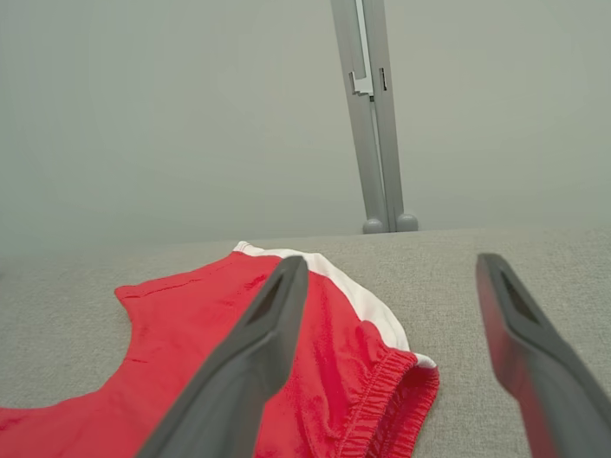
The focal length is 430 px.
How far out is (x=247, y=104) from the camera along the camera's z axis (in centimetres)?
67.0

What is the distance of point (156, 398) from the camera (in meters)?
0.270

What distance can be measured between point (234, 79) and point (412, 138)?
280mm

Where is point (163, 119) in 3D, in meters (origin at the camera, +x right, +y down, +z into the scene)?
(-0.217, -0.170, 0.707)

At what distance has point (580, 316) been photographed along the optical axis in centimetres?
27.1

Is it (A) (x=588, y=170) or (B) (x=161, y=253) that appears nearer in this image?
(B) (x=161, y=253)

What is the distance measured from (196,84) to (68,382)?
47.5 centimetres

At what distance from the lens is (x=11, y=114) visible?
0.751 metres

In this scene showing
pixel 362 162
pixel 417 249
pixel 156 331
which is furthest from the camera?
pixel 362 162

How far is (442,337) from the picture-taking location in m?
0.279

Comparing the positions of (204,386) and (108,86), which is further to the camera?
(108,86)

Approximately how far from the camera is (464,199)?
668 millimetres

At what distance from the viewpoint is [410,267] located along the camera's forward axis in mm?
363

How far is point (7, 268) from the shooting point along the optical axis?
0.536m

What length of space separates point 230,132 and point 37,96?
304mm

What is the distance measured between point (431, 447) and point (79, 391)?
9.27 inches

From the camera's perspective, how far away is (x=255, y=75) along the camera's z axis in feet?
2.124

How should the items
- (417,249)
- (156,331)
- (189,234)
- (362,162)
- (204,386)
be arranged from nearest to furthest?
(204,386)
(156,331)
(417,249)
(362,162)
(189,234)

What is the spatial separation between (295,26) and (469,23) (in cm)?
23.8

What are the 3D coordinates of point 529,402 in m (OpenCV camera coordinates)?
(0.040, 0.031, 0.070)

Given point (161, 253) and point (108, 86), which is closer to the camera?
point (161, 253)

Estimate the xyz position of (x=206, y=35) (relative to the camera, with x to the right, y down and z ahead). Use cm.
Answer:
(-13.7, -27.6, 63.4)

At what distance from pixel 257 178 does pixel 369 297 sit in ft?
1.540
